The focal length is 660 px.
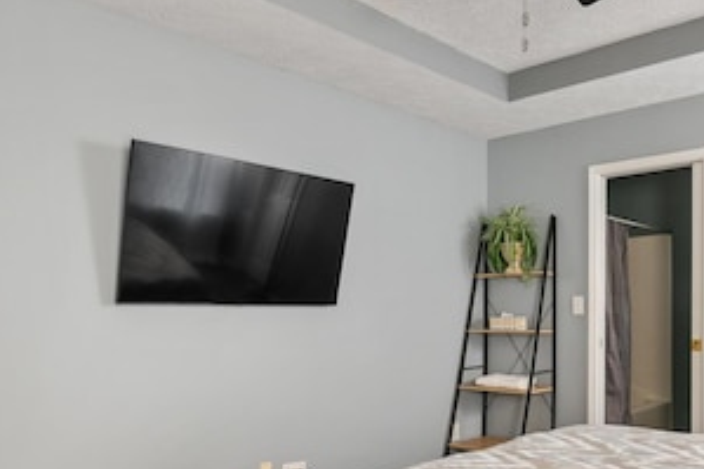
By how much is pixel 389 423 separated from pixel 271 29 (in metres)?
2.30

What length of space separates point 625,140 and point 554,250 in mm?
836

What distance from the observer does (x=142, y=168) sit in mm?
3097

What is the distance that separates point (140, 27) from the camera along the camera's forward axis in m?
3.26

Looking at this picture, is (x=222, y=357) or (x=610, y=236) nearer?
(x=222, y=357)

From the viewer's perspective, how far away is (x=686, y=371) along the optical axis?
4.62 m

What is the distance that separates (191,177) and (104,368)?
36.5 inches

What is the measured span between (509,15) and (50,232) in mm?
2281

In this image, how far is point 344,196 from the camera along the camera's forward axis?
12.5 ft

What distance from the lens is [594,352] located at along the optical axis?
4.02 m

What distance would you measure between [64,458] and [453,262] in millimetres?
2571

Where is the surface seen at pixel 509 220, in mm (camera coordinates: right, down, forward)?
(1060, -84, 4307)

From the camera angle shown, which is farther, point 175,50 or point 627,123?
point 627,123

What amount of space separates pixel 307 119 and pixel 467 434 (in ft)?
7.88

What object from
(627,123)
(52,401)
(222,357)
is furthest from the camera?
(627,123)

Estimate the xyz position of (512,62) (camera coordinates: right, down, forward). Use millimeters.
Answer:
(951, -984, 3873)

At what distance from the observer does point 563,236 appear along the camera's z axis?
4.27m

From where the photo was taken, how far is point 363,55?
3.44m

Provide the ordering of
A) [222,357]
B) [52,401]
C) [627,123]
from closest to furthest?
[52,401], [222,357], [627,123]

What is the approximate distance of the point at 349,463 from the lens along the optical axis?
12.4 ft

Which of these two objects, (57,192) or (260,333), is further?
(260,333)

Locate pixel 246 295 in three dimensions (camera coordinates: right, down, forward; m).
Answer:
(-0.51, 0.32, 3.43)

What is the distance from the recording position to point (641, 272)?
478 centimetres
